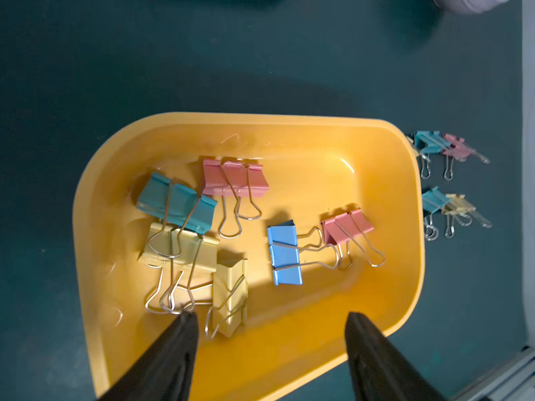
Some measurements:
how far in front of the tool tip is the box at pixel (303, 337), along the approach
approx. 4.8 cm
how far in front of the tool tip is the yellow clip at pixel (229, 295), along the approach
approx. 5.9 cm
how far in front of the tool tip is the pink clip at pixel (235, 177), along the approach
approx. 10.2 cm
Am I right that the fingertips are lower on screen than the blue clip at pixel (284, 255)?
yes
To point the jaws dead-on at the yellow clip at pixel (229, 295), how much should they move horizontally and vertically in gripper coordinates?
left 3.2 cm, then down 5.1 cm
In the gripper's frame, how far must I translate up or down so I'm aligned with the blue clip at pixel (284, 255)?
down 4.4 cm
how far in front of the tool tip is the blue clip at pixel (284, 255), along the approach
approx. 9.2 cm
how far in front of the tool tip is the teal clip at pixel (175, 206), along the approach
approx. 7.6 cm
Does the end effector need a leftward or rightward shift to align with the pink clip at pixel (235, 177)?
left
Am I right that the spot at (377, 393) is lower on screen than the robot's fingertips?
yes
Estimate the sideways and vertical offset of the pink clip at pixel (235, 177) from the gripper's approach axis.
left 2.9 cm, then up 2.1 cm
